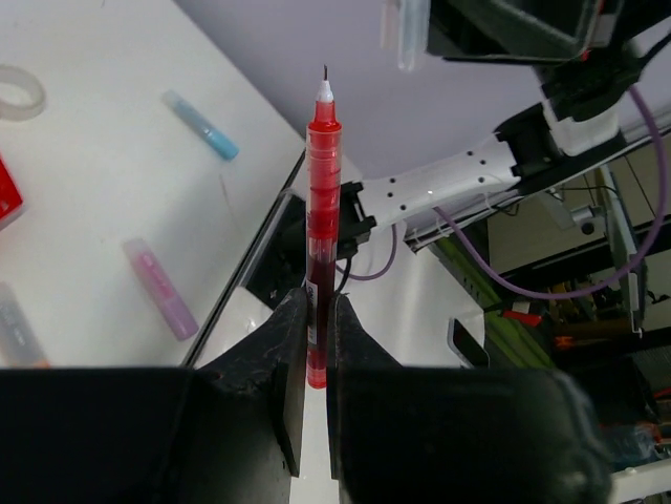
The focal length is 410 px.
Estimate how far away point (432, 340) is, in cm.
80.1
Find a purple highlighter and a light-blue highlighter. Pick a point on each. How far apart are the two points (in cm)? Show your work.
Purple highlighter: at (160, 287), depth ~ 42.8 cm
Light-blue highlighter: at (197, 121), depth ~ 55.5 cm
Difference across the image ~ 21.5 cm
Depth difference = 55.5 - 42.8 = 12.7 cm
Distance = sqrt(difference across the image**2 + depth difference**2) = sqrt(21.5**2 + 12.7**2) = 25.0 cm
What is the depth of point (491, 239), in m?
3.760
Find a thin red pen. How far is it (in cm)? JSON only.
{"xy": [323, 210], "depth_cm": 11.9}
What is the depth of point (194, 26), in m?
0.644
